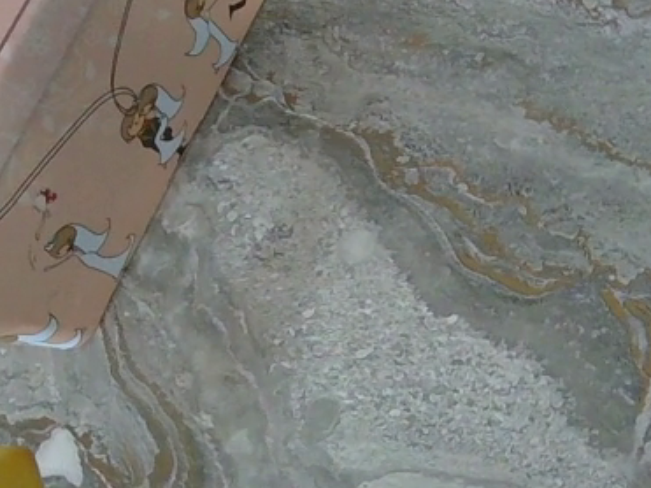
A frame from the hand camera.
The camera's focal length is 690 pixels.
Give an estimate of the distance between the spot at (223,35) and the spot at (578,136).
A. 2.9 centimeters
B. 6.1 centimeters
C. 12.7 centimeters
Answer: C. 12.7 centimeters
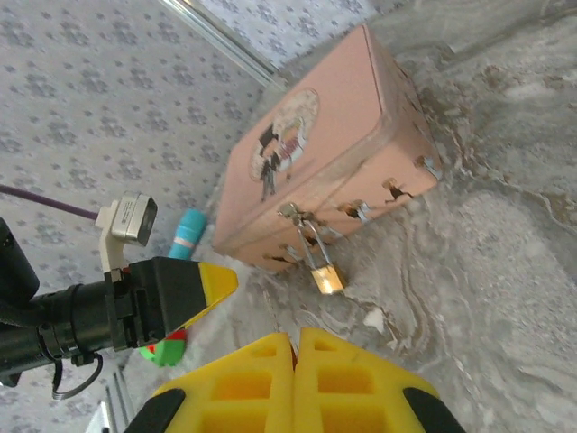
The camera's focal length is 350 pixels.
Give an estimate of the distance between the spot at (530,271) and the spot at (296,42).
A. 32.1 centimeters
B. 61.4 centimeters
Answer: B. 61.4 centimeters
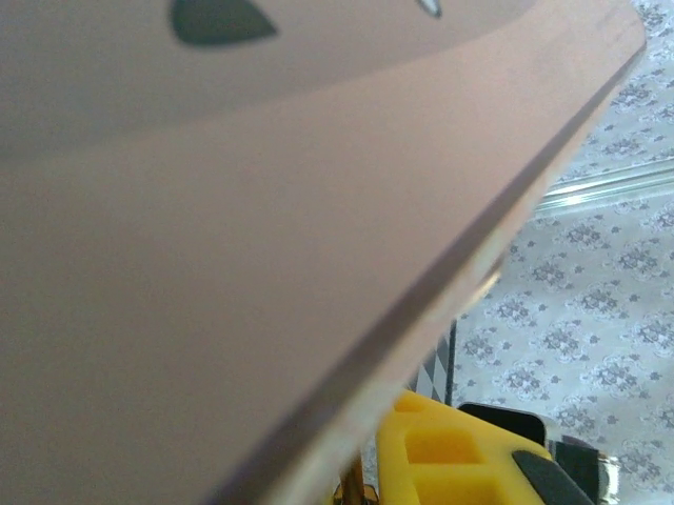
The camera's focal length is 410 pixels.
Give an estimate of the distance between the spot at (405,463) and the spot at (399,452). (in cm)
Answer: 0.4 centimeters.
